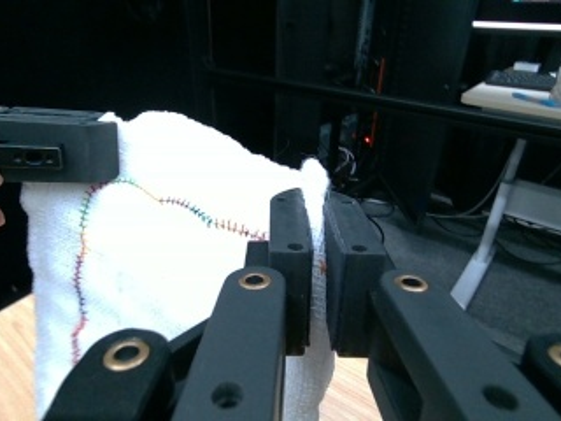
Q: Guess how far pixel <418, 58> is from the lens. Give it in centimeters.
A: Estimated at 151.4 centimeters.
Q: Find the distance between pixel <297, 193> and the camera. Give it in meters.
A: About 0.117 meters.
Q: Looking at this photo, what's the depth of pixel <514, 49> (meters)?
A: Close to 1.592 meters.
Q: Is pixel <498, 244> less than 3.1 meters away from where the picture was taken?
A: Yep.
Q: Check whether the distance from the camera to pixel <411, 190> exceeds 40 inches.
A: Yep.
